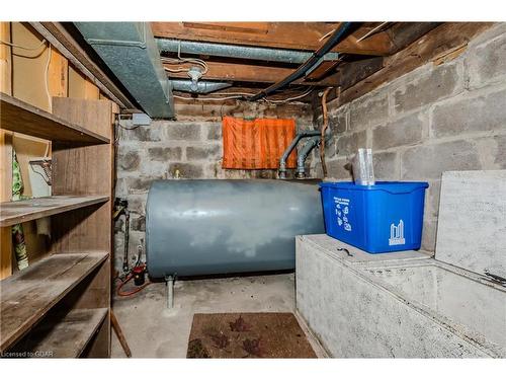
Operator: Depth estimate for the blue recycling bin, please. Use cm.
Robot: Roughly 168 centimeters from the viewpoint.
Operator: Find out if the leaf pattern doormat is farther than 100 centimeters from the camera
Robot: Yes.
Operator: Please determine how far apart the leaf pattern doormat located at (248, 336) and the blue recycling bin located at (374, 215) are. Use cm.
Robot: It's about 106 centimeters.
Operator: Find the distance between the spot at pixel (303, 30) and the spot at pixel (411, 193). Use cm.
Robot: Around 113 centimeters.
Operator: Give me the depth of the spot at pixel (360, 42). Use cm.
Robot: Approximately 191 centimeters.
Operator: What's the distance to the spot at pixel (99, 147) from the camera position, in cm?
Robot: It's 169 centimeters away.
